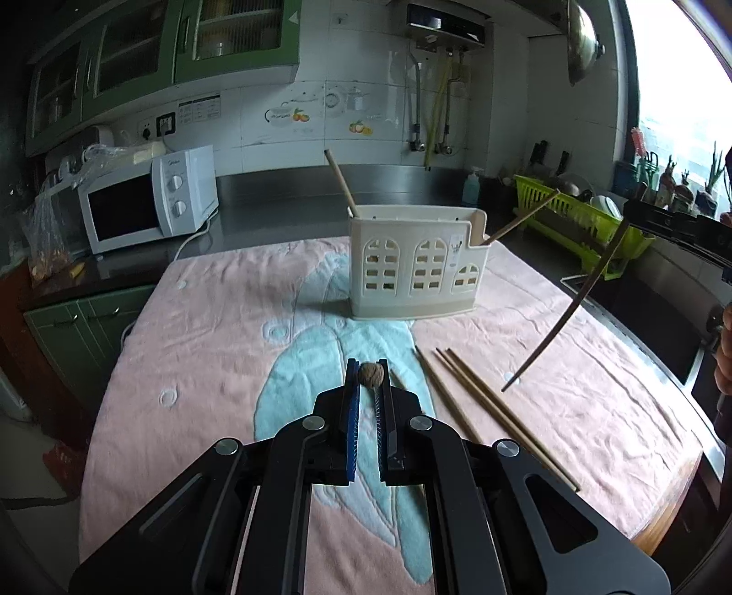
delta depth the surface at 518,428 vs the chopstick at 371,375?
0.130 metres
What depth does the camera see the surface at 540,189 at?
0.708 metres
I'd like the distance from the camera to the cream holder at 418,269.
0.352 metres
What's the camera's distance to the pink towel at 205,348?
0.318 metres
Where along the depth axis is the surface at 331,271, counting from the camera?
0.500 metres
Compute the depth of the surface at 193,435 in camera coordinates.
0.215 metres
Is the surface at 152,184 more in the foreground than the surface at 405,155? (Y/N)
Y
